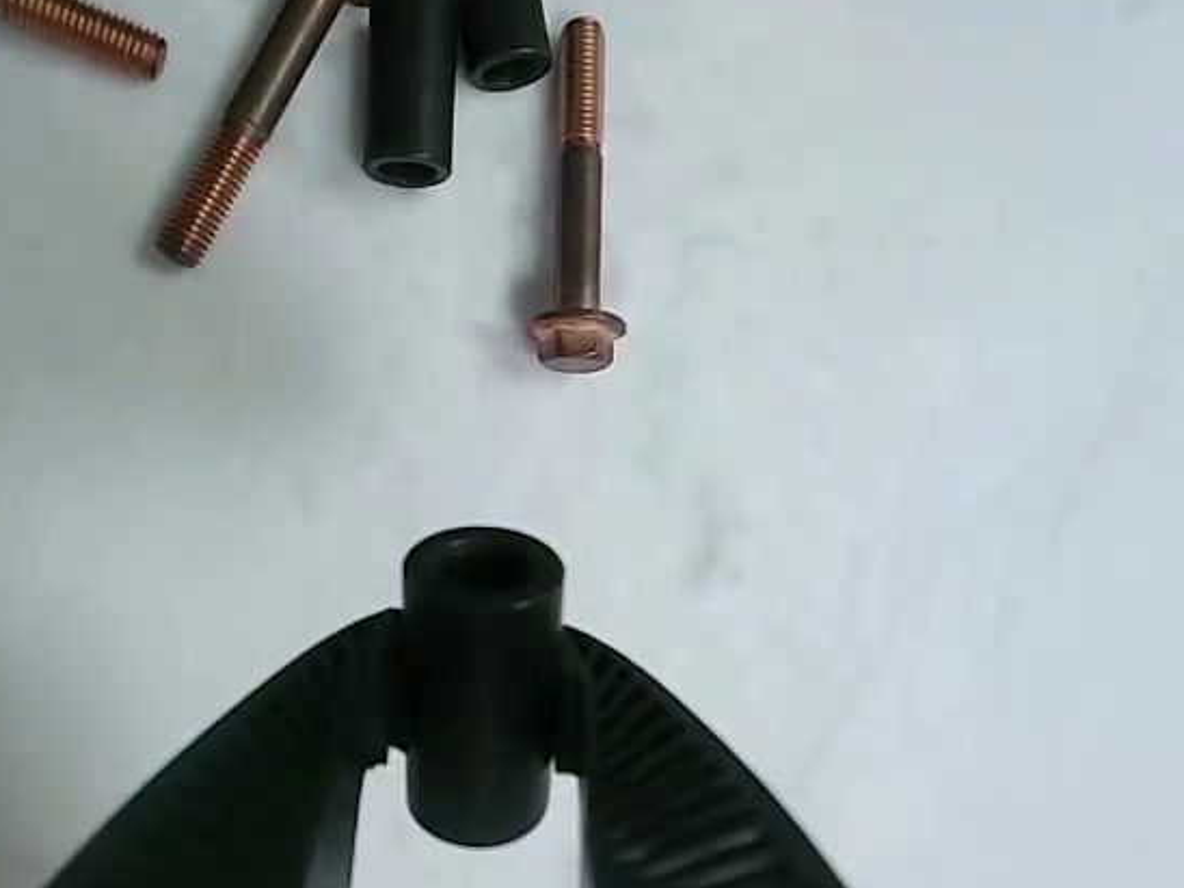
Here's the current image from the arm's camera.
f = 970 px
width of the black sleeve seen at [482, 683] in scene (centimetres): 2.1
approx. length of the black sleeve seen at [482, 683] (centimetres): 4.3
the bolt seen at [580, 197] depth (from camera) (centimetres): 20.4
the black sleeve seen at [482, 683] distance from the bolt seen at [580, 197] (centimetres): 12.3
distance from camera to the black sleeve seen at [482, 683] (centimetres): 12.0
